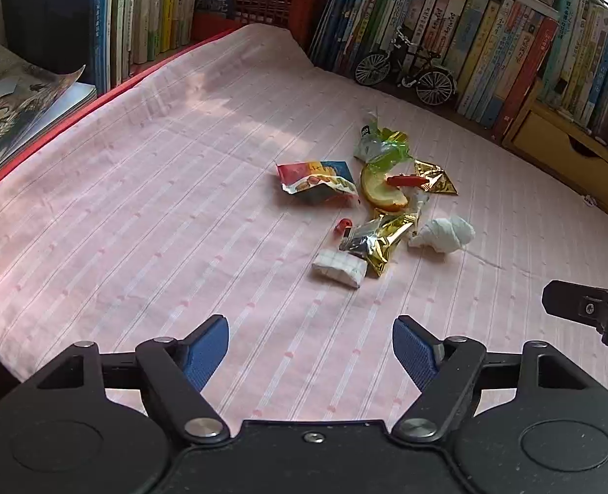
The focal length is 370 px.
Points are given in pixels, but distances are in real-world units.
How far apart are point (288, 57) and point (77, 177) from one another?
37.6 cm

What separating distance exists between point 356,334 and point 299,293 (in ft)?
0.183

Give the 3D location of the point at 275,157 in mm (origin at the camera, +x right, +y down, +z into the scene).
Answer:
(-31, -96, 387)

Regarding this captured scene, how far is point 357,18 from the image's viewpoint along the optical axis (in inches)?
19.31

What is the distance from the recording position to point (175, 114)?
1.321 feet

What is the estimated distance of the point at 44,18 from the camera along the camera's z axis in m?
0.308

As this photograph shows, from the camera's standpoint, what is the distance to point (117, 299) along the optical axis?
0.257m

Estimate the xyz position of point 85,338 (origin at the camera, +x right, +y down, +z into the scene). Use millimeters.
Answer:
(-164, 70, 233)

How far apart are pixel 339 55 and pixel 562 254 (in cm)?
45.8

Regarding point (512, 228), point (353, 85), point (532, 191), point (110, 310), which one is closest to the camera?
point (110, 310)

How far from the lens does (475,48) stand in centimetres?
48.8

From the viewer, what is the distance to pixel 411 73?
0.538m

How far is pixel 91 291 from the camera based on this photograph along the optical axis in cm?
25.5

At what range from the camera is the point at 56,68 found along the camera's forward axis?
353 millimetres

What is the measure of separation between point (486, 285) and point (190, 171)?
31.8 centimetres

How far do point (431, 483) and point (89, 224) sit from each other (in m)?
0.329

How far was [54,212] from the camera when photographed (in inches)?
11.23

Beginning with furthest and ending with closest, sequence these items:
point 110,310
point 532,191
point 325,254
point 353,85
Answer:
1. point 353,85
2. point 532,191
3. point 325,254
4. point 110,310

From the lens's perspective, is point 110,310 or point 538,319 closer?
point 110,310

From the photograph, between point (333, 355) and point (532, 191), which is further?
point (532, 191)

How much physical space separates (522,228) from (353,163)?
23.0cm

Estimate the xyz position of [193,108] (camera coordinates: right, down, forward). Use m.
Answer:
(-0.138, -0.171, 0.418)
